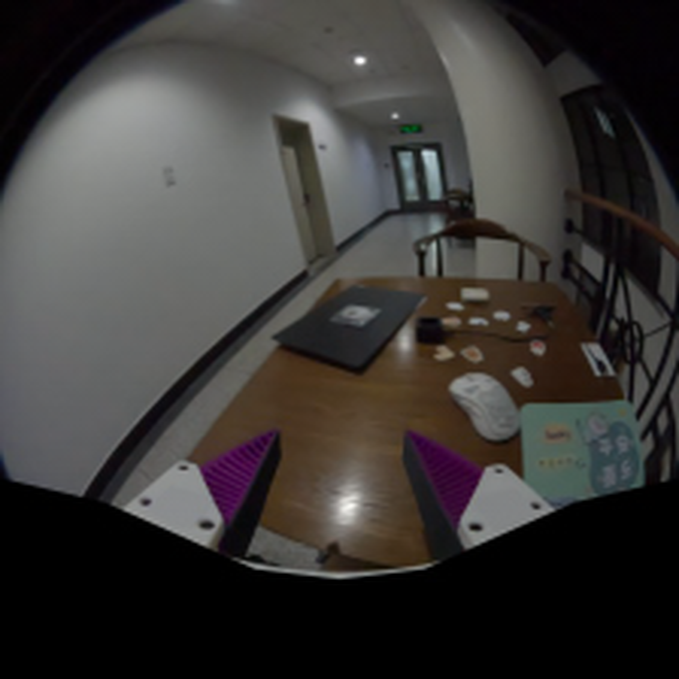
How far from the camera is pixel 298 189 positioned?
3.309 m

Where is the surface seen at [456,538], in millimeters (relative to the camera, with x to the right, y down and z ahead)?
(37, 64, 60)

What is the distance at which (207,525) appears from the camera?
0.204 feet

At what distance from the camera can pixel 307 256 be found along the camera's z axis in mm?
3803

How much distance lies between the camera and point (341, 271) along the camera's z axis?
3.474m

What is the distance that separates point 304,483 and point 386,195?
7.469 meters

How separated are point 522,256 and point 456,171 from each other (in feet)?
19.379

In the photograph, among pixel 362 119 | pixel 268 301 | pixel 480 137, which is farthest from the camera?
pixel 362 119

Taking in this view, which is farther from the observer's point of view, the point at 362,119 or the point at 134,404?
the point at 362,119

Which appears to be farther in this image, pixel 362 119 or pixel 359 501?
pixel 362 119

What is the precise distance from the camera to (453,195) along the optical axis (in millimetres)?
3593

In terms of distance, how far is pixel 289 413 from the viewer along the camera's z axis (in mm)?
396

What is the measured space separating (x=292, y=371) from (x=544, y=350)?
0.485 metres

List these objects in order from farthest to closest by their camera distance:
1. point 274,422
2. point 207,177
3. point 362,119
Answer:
point 362,119, point 207,177, point 274,422

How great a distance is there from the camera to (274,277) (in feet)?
9.043

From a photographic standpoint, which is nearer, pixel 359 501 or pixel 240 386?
pixel 359 501

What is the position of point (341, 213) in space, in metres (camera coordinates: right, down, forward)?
(0.017, -2.131, 4.185)

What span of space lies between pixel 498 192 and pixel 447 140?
560.4 centimetres

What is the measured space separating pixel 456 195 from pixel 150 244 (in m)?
4.204

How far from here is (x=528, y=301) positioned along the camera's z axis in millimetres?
540

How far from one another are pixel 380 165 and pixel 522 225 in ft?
20.123

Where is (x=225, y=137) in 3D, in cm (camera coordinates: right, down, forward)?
(-99.8, -175.5, 163.6)

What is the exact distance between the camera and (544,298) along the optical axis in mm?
540
